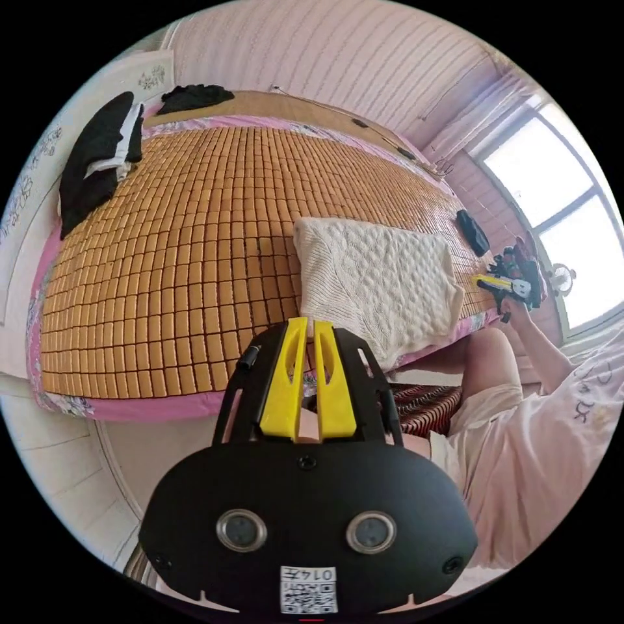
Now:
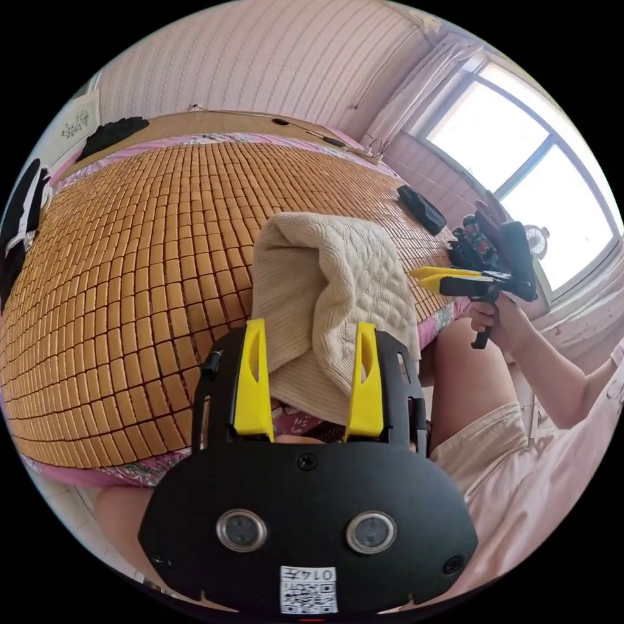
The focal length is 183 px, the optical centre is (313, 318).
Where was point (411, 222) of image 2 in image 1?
[463, 243]
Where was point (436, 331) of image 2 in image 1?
[470, 330]
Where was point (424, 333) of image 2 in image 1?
[464, 327]
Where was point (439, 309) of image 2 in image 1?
[475, 314]
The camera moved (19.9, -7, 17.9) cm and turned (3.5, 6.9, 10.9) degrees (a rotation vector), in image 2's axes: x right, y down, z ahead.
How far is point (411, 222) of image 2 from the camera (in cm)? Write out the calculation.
Same point in image 1: (463, 243)
Lens distortion: too large to triangulate
Depth by eye ≈ 69.6 cm
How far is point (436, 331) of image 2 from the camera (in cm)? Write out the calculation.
Same point in image 1: (470, 330)
Lens distortion: too large to triangulate
Depth by eye ≈ 47.1 cm
